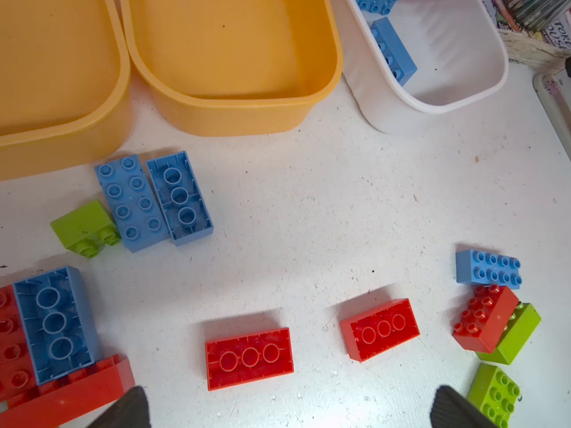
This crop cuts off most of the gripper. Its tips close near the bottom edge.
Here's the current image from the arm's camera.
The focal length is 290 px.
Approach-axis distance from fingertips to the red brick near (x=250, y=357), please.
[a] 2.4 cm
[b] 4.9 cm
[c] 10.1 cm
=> c
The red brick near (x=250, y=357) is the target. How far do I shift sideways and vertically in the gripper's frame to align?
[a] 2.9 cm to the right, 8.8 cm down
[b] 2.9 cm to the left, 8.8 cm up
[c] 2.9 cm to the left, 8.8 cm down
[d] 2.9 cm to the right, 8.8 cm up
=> c
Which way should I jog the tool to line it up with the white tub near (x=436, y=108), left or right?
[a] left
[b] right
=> b
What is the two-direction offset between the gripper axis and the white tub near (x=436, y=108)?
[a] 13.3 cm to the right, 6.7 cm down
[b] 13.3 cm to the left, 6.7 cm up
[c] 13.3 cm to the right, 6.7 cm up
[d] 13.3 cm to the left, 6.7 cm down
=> c
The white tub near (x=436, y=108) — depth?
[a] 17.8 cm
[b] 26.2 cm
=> b
